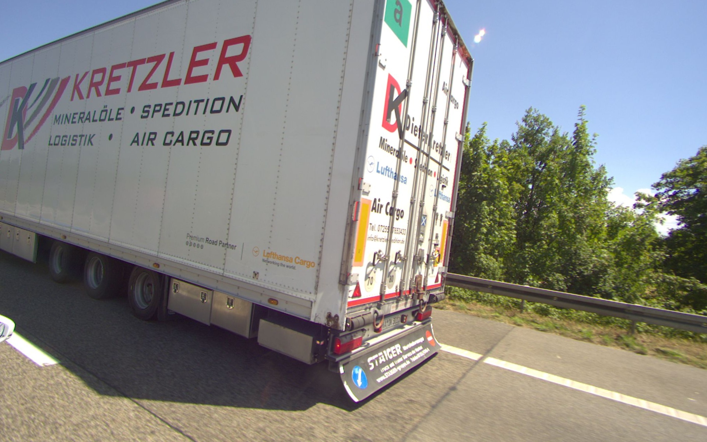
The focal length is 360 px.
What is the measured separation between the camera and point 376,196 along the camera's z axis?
2.86 meters

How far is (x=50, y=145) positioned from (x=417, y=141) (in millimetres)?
6602

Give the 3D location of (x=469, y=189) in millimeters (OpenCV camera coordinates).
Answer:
(793, -279, 2512)

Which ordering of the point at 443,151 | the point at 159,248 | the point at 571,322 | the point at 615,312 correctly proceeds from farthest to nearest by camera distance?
1. the point at 571,322
2. the point at 615,312
3. the point at 159,248
4. the point at 443,151

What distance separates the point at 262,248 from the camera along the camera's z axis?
3.45m

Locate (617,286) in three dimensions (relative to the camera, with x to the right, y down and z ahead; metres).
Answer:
(7.34, 1.50, 10.16)

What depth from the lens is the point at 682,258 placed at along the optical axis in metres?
13.8

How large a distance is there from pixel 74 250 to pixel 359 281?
5468 millimetres

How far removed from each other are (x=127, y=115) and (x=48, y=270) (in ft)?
13.1

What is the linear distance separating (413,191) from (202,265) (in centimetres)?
247

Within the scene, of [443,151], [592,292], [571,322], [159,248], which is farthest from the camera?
[592,292]

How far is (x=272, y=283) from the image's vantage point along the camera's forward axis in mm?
3353

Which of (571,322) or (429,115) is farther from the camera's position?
(571,322)

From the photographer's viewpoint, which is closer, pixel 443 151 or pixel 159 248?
pixel 443 151

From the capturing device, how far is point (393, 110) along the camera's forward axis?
9.25 feet

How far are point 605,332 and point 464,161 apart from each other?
7075 millimetres

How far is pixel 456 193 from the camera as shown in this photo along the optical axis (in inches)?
99.6

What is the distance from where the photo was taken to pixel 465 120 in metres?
2.55

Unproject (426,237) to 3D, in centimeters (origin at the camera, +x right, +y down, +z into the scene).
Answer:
(52, 5, 264)

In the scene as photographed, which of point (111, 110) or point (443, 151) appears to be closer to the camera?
point (443, 151)

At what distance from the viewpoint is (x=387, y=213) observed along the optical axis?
2.81 metres

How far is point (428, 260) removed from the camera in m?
2.62

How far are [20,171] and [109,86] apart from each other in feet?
10.9
